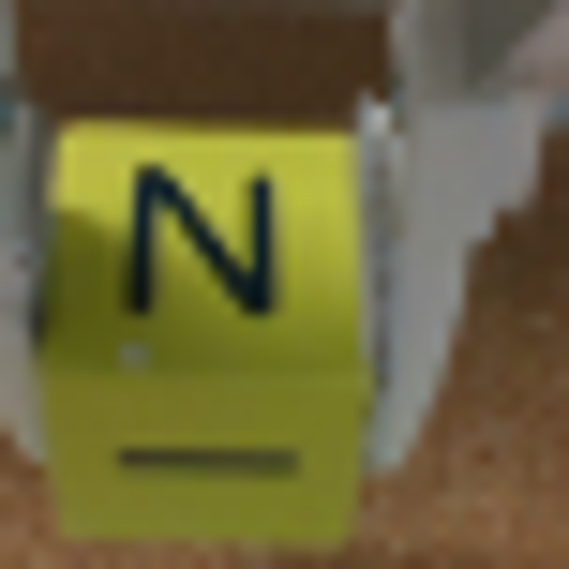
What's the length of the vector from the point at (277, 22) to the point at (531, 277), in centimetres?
approx. 17.1 centimetres
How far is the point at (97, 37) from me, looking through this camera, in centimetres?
approx. 45.4 centimetres
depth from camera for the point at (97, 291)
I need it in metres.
approx. 0.180 metres
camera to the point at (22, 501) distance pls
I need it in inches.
approx. 9.8 inches
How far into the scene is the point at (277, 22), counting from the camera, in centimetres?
approx. 46.8 centimetres
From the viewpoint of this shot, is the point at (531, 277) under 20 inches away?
yep
